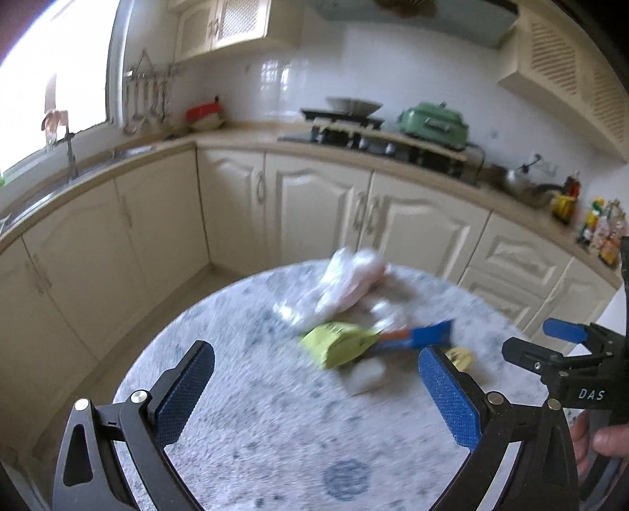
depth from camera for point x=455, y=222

Depth: 70 centimeters.

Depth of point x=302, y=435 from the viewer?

About 20 centimeters from the camera.

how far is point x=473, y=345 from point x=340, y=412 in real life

Roughly 21 centimeters.

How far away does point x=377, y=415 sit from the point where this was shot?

It's roughly 21 centimeters from the lens.

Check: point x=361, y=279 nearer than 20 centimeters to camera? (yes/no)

No

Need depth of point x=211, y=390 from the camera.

Close to 23 centimeters.

